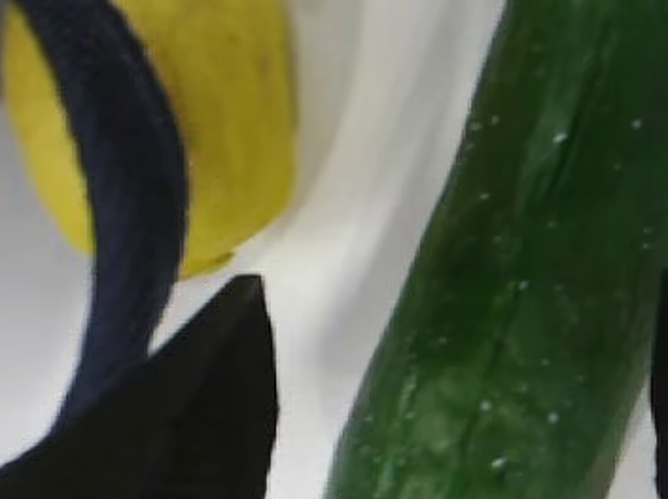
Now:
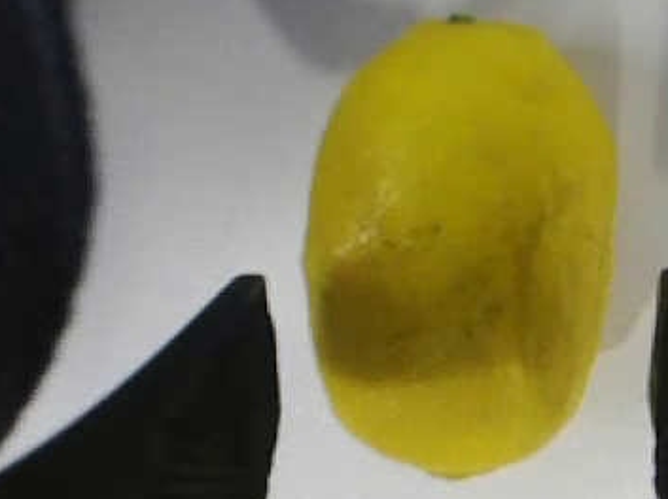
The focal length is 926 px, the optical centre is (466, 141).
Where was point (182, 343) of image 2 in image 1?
on the gripper
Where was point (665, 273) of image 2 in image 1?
on the gripper
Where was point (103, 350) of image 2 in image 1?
out of view
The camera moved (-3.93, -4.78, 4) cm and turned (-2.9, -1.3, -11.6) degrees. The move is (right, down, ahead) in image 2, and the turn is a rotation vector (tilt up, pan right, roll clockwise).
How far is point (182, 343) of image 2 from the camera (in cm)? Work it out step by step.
Same point in image 1: it moves with the camera, so can't triangulate
Depth ≈ 9.7 cm
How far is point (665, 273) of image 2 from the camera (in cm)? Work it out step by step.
Same point in image 1: it moves with the camera, so can't triangulate
Depth ≈ 11.3 cm
